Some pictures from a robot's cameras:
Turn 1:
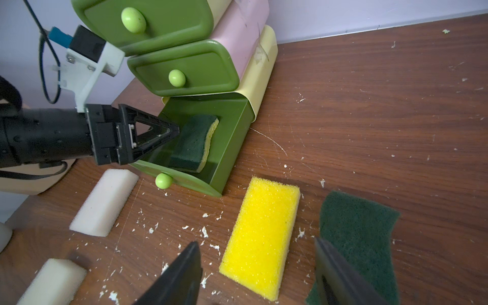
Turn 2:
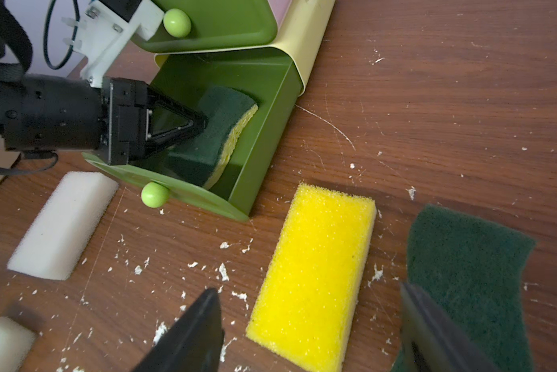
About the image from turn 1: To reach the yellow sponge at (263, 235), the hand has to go right.
